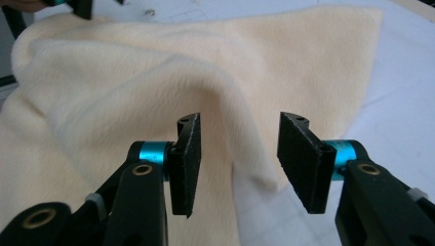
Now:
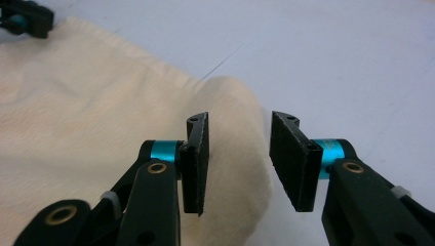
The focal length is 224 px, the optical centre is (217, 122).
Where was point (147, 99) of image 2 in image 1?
[314, 106]
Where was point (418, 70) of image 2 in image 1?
out of view
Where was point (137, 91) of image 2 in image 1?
[305, 96]
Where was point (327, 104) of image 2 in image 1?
out of view
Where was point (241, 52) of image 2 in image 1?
[404, 93]
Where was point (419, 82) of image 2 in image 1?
out of view
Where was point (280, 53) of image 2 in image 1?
out of view
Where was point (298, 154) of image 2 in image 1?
on the gripper
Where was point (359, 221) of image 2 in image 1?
on the gripper
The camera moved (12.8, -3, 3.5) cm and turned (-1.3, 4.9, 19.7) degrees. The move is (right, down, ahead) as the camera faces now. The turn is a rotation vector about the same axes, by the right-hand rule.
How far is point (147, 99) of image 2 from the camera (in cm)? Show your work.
Match in image 1: (314, 106)
Lens distortion: small
Without the rotation = (314, 106) rotated by (1.3, -4.9, -19.7) degrees = (281, 74)
Parallax in x = 281 − 147 = 134 px
Pixels from centre = 281 − 217 = 64 px
Depth = (focal length × move right − pixels from centre × move ahead) ÷ parallax = (224 × 12.8 − 64 × 3.5) ÷ 134 = (2867.2 − 224) ÷ 134 = 2643.2 ÷ 134 = 19.7 cm
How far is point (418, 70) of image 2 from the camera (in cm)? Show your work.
Match in image 1: out of view, so can't triangulate
Estimated depth ≈ 16.5 cm
